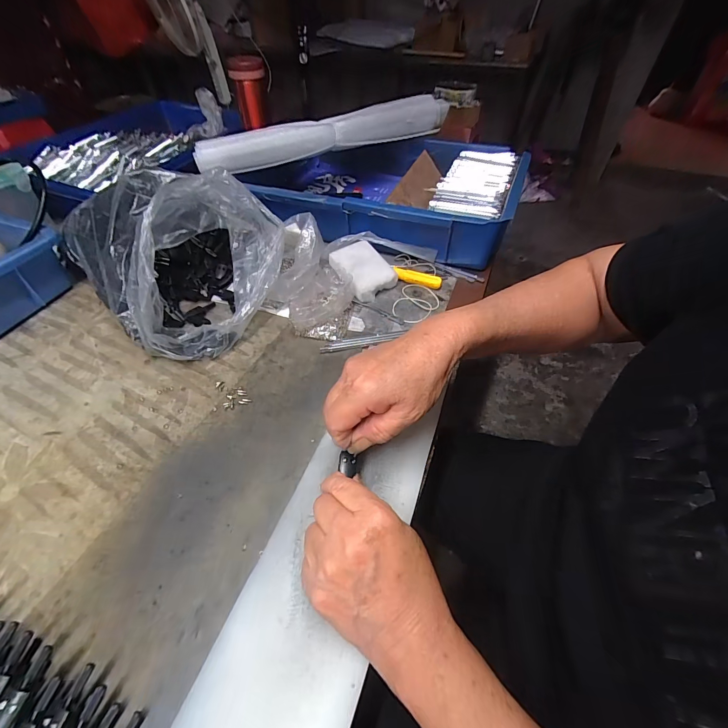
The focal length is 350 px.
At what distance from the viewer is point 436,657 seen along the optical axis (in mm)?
187

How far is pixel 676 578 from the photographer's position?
0.175 m

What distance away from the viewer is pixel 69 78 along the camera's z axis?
1.592 m

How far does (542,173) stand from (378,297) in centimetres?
174.8

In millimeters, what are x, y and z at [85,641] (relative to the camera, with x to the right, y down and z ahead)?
(-182, 181, 227)

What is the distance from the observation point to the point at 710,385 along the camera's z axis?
0.623 feet

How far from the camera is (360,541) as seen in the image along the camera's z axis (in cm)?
20.2

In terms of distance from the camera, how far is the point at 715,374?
0.187 meters

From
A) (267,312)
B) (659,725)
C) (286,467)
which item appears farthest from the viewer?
(267,312)

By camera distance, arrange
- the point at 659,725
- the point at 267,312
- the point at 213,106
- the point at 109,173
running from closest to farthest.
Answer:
the point at 659,725 → the point at 267,312 → the point at 109,173 → the point at 213,106

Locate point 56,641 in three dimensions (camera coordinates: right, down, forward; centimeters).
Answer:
(-20.0, 18.1, 22.7)

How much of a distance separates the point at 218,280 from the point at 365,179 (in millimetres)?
387

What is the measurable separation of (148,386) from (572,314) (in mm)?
415

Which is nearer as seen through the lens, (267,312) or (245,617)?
(245,617)

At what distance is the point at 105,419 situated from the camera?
33.8 centimetres

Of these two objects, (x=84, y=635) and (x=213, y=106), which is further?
(x=213, y=106)

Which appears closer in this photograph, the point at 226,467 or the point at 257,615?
the point at 257,615

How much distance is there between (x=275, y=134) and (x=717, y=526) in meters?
0.630

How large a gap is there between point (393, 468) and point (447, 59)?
1782 mm

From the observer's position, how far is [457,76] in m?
1.390

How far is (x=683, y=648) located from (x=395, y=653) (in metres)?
0.136

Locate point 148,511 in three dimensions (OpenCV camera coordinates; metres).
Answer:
(-0.173, 0.119, 0.280)

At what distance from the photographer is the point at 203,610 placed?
0.773 ft
